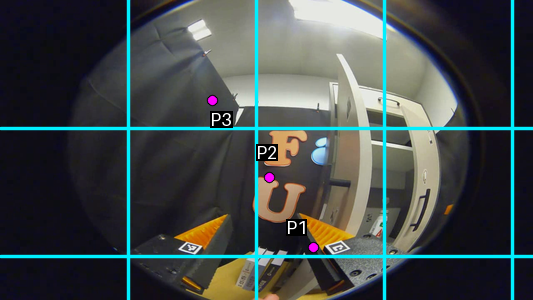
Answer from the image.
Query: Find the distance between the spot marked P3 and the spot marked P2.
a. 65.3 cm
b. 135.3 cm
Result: a.
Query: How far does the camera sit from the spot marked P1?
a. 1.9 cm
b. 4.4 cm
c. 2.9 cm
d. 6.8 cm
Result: d.
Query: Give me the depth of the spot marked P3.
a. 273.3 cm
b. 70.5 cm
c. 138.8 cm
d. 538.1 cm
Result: b.
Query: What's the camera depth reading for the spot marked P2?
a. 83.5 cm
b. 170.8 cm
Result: a.
